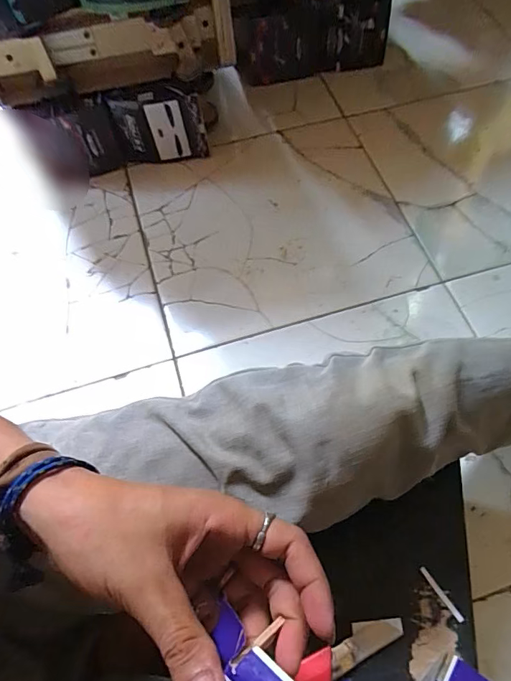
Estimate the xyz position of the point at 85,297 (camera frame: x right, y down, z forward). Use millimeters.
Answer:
(-242, -50, 707)

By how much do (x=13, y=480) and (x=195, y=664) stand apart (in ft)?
0.414

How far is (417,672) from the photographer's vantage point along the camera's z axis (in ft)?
0.971

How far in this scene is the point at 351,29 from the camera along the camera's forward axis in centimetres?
88.4

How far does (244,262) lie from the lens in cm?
71.9

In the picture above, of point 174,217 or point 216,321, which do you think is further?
point 174,217

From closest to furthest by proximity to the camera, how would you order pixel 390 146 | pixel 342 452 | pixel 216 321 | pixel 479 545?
pixel 342 452
pixel 479 545
pixel 216 321
pixel 390 146

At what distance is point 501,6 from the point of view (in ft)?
3.216

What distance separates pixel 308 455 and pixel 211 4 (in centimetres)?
68.0

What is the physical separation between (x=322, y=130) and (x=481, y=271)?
1.274 feet

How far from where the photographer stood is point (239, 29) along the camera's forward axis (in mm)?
866

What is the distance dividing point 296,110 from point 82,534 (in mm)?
864

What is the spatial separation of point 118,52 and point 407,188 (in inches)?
18.64

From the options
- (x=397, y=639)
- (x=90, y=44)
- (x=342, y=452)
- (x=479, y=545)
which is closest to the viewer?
(x=342, y=452)

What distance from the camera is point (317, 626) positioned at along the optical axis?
196 millimetres

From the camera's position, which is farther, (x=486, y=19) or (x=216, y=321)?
(x=486, y=19)

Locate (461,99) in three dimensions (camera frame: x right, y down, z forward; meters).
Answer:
(0.394, -0.435, 0.899)

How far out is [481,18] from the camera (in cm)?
99.4

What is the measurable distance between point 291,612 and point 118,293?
1.883ft

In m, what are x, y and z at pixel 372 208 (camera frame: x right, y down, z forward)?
(0.196, -0.201, 0.762)

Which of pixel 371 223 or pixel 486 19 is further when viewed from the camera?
pixel 486 19

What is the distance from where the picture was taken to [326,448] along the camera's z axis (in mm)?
271

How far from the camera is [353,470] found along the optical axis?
271 mm
